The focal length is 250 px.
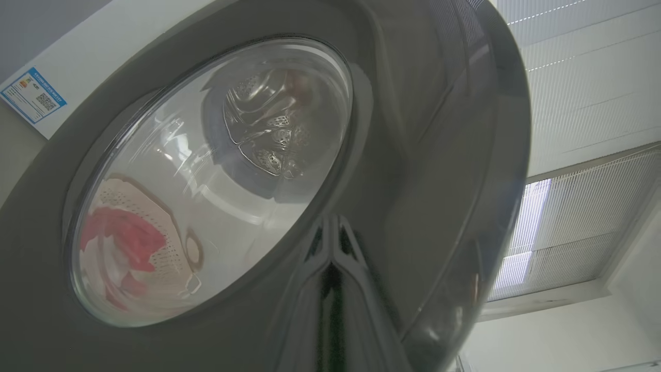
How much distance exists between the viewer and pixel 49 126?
0.425 meters

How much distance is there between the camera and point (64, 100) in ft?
1.301

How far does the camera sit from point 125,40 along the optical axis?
1.131ft

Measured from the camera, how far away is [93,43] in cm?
34.4

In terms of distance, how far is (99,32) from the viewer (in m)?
0.335

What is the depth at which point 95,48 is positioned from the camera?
1.142 feet
